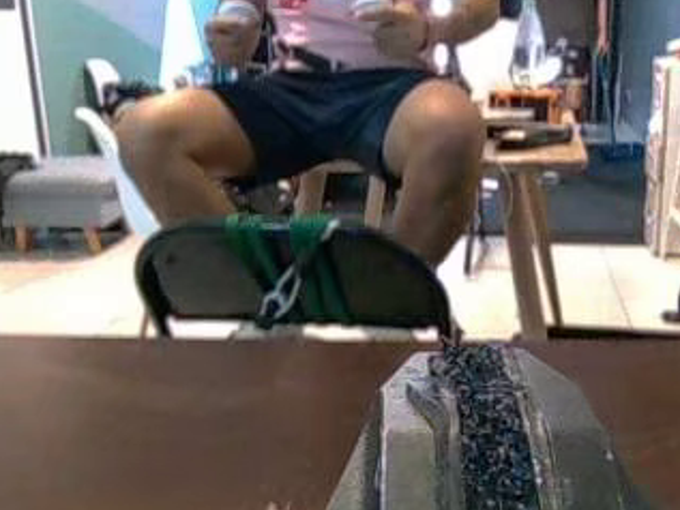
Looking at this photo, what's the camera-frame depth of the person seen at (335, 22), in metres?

Roughly 1.44m.

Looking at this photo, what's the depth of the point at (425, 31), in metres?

Roughly 1.35m.

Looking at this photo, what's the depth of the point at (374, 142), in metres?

Roughly 1.37m.

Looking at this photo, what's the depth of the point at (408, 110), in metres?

Roughly 1.23m.

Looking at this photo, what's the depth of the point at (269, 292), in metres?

Roughly 1.08m.

